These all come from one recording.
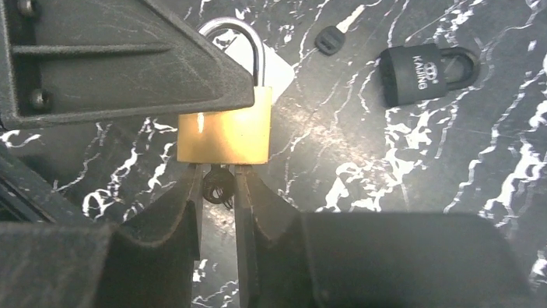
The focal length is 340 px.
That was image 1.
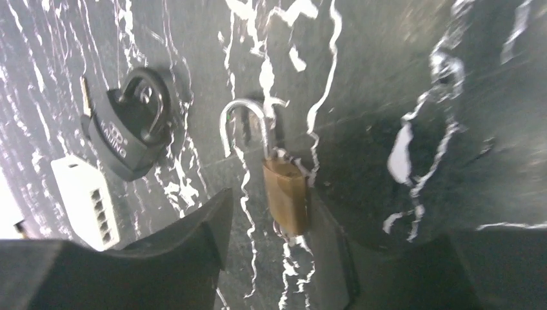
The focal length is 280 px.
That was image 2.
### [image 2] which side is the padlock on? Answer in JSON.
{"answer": "left"}

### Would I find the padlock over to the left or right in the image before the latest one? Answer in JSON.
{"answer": "right"}

